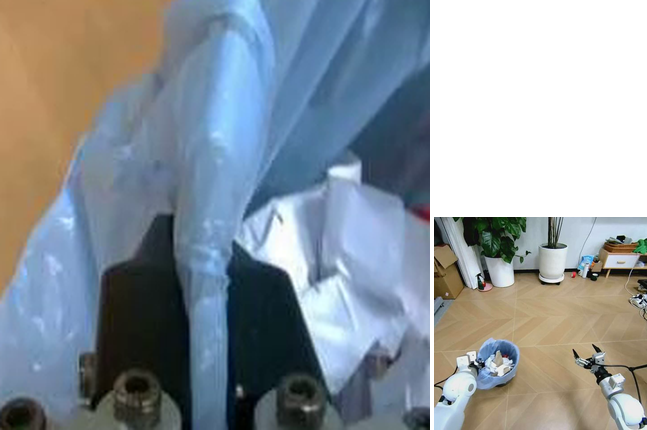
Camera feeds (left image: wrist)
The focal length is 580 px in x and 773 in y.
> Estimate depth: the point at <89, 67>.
460 mm
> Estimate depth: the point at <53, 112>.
444 mm
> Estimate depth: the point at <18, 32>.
467 mm
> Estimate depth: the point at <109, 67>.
461 mm
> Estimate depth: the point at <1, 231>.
406 mm
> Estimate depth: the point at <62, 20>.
474 mm
